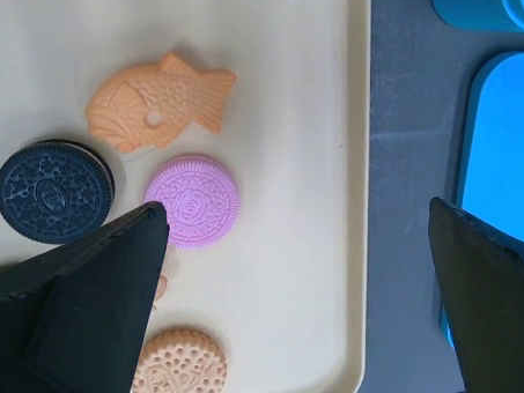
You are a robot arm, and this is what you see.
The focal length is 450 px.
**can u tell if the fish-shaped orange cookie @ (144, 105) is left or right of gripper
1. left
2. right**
1. left

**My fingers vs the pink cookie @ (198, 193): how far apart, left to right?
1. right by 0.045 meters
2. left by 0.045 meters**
2. left by 0.045 meters

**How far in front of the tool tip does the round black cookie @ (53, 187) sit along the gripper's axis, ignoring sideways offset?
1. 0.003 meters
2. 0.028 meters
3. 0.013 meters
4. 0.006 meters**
2. 0.028 meters

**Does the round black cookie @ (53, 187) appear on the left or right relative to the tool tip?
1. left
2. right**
1. left

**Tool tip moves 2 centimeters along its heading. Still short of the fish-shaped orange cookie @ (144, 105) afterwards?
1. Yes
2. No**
1. Yes

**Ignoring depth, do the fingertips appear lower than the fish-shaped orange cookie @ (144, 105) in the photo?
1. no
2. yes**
2. yes

